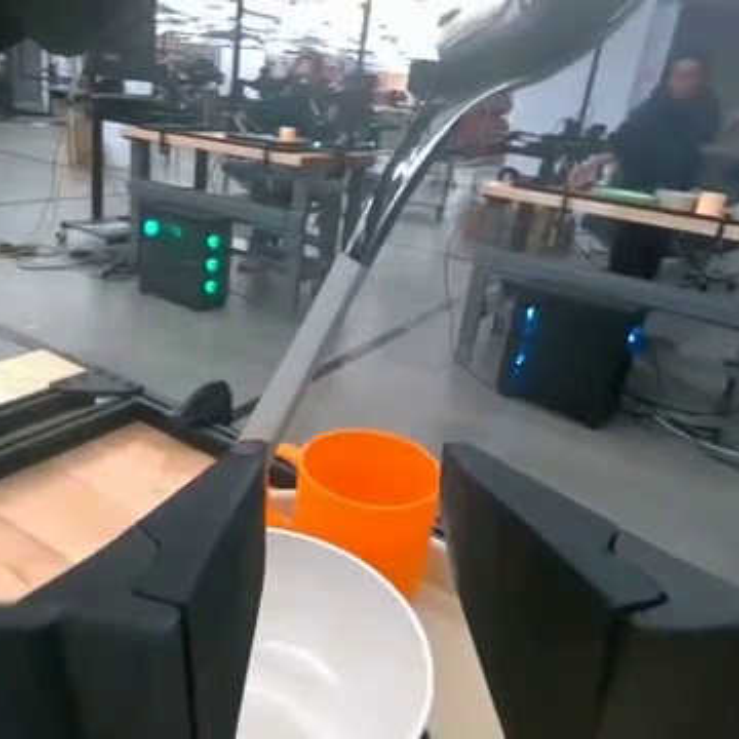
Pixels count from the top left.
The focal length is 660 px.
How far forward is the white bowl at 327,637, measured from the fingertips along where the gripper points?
roughly 148 mm
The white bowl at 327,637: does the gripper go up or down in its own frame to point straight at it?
down
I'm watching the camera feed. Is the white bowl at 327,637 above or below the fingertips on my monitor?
below
